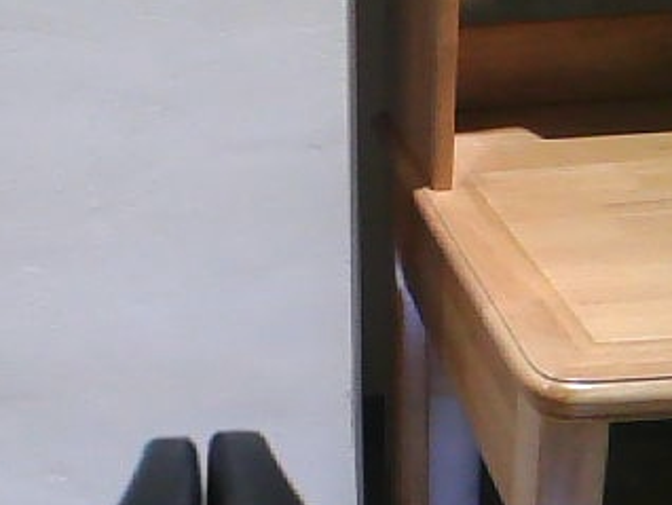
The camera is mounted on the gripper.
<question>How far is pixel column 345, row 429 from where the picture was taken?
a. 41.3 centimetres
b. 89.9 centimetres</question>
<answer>b. 89.9 centimetres</answer>
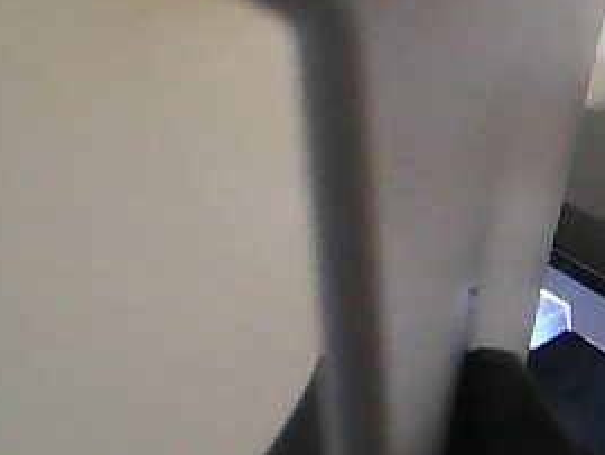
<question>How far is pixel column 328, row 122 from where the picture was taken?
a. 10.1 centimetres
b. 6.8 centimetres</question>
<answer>b. 6.8 centimetres</answer>
